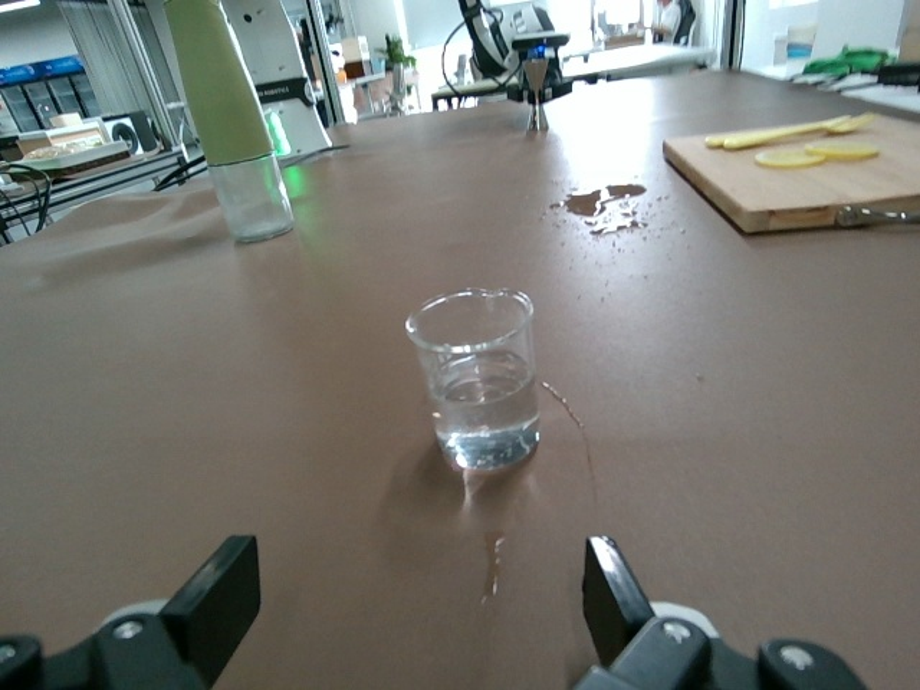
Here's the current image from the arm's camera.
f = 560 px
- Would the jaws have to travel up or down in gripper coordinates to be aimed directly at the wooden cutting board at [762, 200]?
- Up
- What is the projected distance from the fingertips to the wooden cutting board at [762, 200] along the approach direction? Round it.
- 27 centimetres
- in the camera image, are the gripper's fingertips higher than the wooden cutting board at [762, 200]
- No
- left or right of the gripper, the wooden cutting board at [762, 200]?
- Right
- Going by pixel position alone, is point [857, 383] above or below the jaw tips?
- Above
